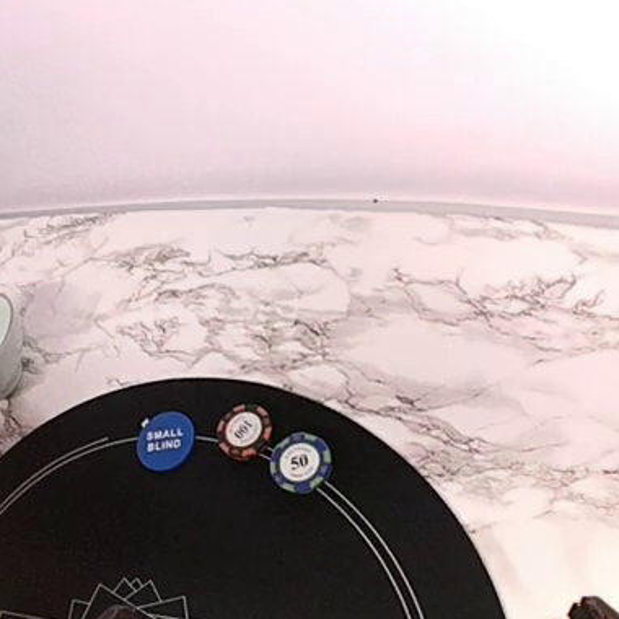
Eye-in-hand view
Suppose a light puff of air blows the blue small-blind disc slightly toward the camera's right. Do the blue small-blind disc and the chip near column 300, row 465 end up closer together or further apart?
Closer together.

Is it false or true that the chip near column 300, row 465 lies on the side of the blue small-blind disc opposite the right?
False.

